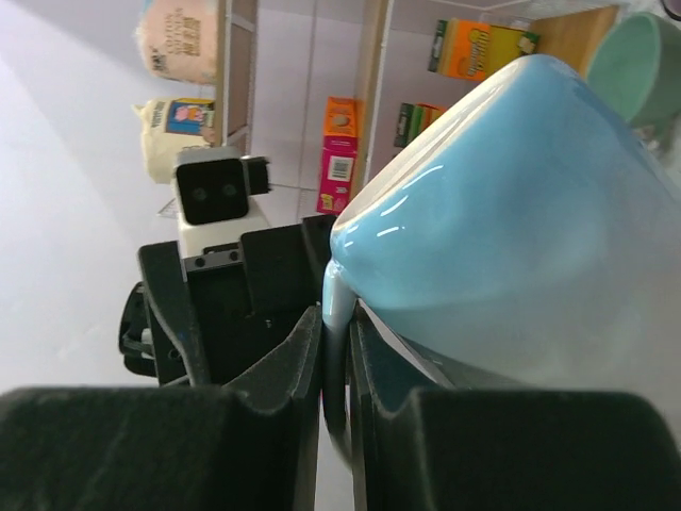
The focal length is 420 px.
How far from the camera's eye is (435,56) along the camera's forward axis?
608mm

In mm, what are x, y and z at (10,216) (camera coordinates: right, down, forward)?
(-586, -77, 731)

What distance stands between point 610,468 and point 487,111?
8.7 centimetres

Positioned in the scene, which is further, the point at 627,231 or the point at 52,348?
the point at 52,348

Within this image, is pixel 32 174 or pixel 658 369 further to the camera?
pixel 32 174

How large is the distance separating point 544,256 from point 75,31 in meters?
0.87

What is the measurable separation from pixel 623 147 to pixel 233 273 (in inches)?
6.99

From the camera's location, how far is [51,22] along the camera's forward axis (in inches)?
27.36

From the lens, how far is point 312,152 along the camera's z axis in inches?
29.09

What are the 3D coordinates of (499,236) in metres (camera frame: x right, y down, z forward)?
(0.039, -0.006, 0.102)

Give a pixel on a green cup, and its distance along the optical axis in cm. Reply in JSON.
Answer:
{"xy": [638, 64], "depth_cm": 37.3}

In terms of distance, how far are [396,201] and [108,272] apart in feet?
2.59

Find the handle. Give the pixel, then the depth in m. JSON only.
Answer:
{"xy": [335, 309], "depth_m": 0.114}

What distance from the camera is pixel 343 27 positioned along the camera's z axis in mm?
686

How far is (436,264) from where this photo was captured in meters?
0.10

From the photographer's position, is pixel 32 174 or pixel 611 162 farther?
pixel 32 174

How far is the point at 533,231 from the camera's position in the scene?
0.10 metres

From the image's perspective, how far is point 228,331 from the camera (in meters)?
0.20

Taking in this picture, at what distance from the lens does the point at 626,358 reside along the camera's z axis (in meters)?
0.11
